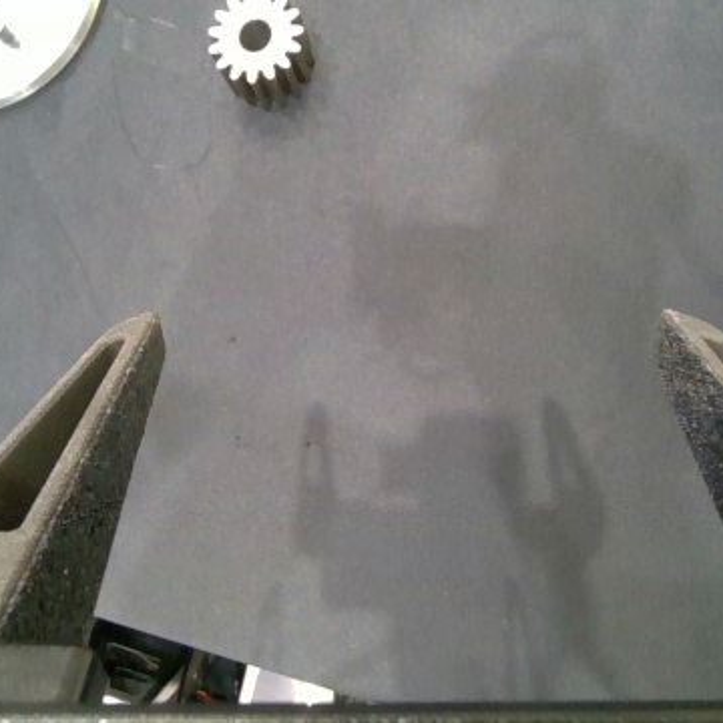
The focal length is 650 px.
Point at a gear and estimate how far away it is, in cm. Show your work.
Pixel: (262, 49)
Endpoints: (211, 54), (312, 54)
Apparent size = 312 - 211 = 101 px
Physical size ≈ 4.3 cm
Distance = focal length · physical size / apparent size = 650 · 4.3 / 101 = 27.7 cm
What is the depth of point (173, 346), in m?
0.302
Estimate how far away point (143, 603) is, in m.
0.298
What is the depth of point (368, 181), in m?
0.293
